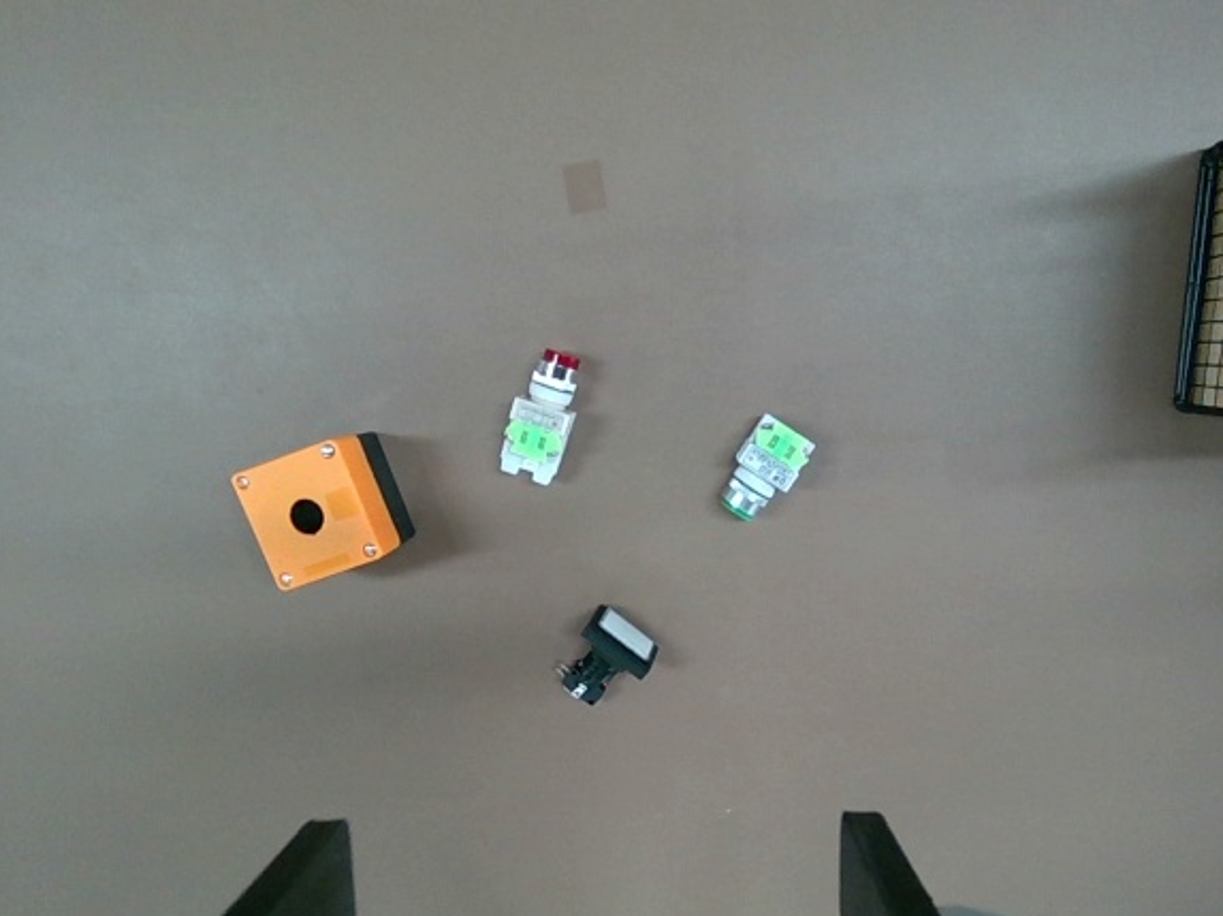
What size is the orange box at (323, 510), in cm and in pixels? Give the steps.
Physical span ≈ 8.8 cm
Edges: (255, 535), (393, 485)
Apparent span = √((393 - 255)² + (535 - 485)²) = 147 px
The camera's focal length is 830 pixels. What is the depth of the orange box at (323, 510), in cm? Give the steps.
Depth = focal length × physical span / apparent span = 830 × 8.8 / 147 = 49.7 cm
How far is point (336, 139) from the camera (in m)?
0.514
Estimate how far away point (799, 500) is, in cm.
54.4
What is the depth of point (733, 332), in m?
0.526
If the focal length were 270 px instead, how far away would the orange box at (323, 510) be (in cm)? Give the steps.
Depth = focal length × physical span / apparent span = 270 × 8.8 / 147 = 16.2 cm
